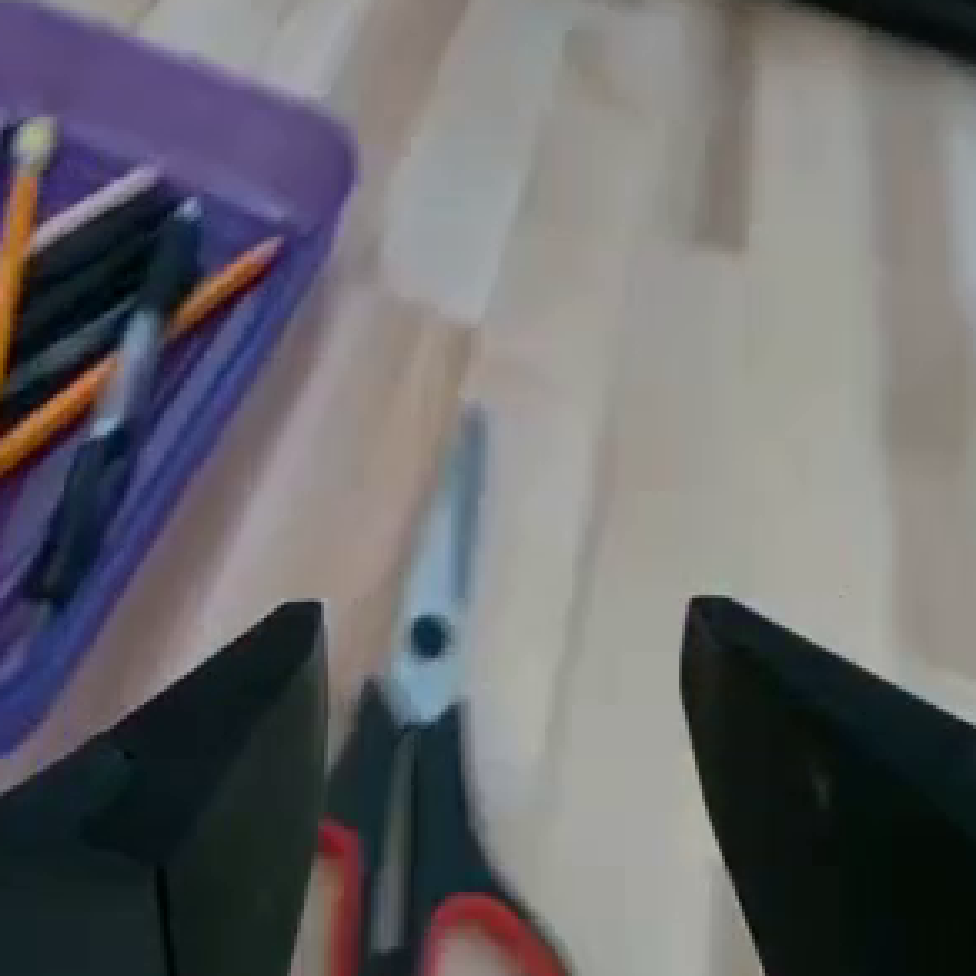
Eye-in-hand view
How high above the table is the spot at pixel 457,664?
0 millimeters.
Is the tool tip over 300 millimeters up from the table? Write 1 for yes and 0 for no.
0.
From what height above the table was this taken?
232 millimeters.
